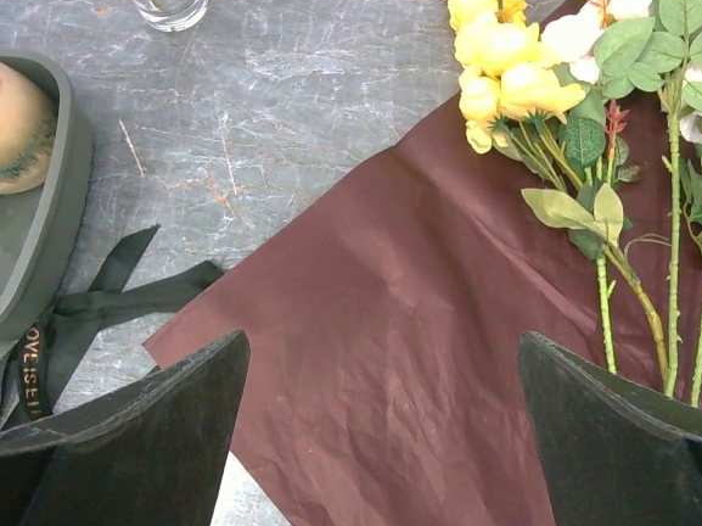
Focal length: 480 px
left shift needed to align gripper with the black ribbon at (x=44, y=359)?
yes

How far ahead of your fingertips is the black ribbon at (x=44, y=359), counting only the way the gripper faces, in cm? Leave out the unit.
11.0

